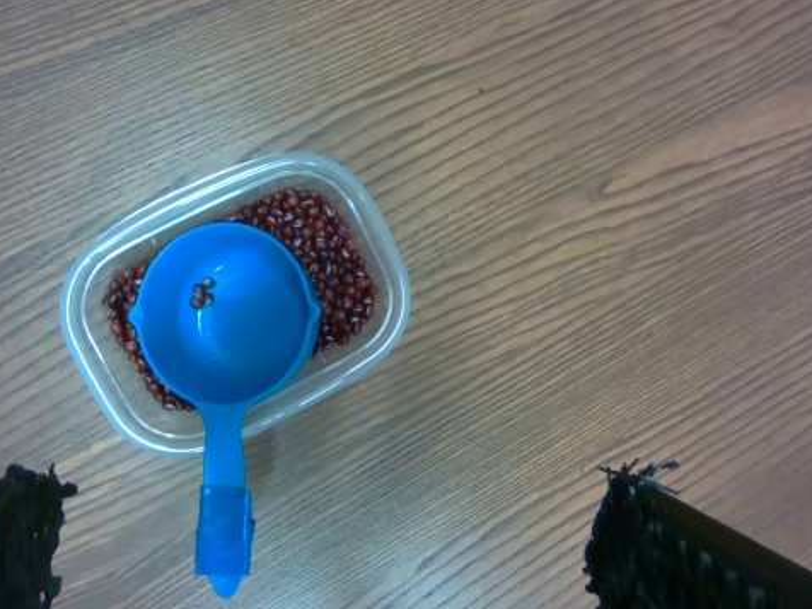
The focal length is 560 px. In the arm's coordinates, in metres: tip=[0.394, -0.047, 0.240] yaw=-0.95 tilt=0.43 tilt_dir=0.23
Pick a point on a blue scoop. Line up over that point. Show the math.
Blue scoop: at (227, 347)
Going straight down, the gripper lands at: (271, 358)
Gap right in the picture ≈ -0.022 m
Gap up in the picture ≈ 0.004 m
Picture right, in the arm's axes = (cos(yaw), sin(yaw)) = (cos(-0.95), sin(-0.95)) = (0.582, -0.813)
Picture up, in the arm's axes = (-sin(yaw), cos(yaw)) = (0.813, 0.582)
Move = gap right * picture right + gap up * picture up = -0.022 * (0.582, -0.813) + 0.004 * (0.813, 0.582) = (-0.010, 0.020) m
Goal = tip + move = (0.394, -0.047) + (-0.010, 0.020) = (0.384, -0.027) m
Length of the move = sqrt((-0.010)^2 + 0.020^2) = 0.022 m
Lined up already (within 0.02 m)? 0.022 >= 0.02, so no
